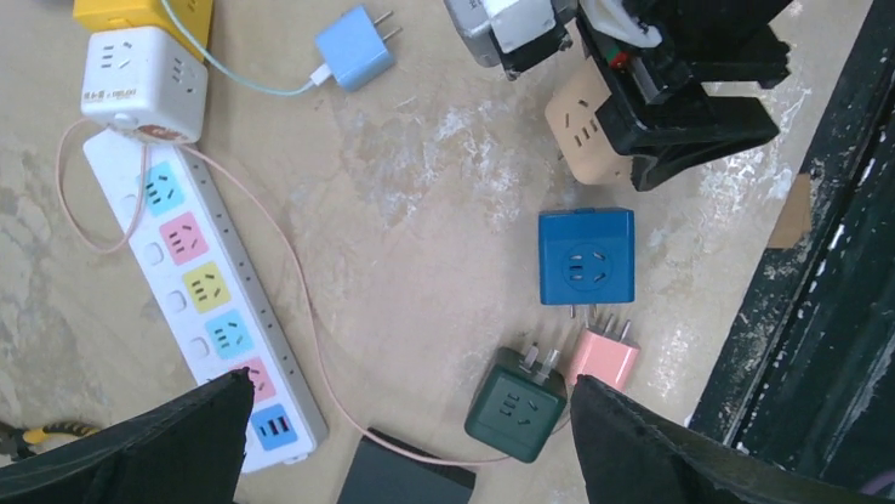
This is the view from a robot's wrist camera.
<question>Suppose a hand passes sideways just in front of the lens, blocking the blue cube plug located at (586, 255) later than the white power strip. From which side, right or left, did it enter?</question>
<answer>left</answer>
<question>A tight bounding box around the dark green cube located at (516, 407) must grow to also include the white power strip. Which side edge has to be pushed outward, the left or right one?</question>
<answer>left</answer>
